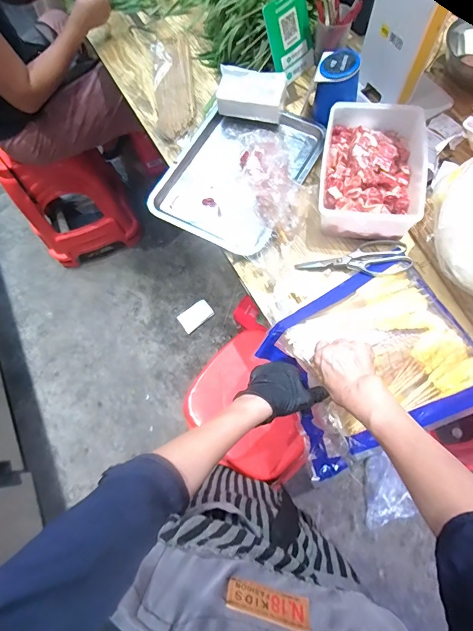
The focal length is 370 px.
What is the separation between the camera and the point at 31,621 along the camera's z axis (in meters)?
0.197

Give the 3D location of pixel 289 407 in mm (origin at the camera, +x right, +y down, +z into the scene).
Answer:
(72, 124, 499)

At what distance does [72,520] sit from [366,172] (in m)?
0.661

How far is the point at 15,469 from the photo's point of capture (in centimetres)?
109.3

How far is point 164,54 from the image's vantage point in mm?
804

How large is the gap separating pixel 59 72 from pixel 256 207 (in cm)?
58.9

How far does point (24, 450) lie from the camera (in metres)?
1.247

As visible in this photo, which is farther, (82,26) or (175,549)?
(82,26)

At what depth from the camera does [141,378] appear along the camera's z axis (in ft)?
4.232

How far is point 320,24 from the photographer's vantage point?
728 millimetres

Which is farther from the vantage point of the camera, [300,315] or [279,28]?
[279,28]

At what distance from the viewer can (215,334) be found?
4.412ft

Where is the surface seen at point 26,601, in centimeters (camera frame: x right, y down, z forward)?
(-11.7, 16.0, 21.0)

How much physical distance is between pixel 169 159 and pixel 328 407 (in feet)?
1.907

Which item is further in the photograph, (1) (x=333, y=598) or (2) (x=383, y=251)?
(2) (x=383, y=251)

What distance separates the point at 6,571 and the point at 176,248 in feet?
4.279

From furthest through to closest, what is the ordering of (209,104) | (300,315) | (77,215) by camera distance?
1. (77,215)
2. (209,104)
3. (300,315)

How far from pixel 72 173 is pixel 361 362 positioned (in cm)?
109.0

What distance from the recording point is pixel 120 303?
4.643ft

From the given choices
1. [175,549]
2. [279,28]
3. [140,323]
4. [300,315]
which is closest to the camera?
[175,549]

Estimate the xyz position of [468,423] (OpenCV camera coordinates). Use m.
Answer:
(0.720, 0.336, 1.139)

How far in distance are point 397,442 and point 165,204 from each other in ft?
1.925

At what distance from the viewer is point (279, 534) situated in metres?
0.405
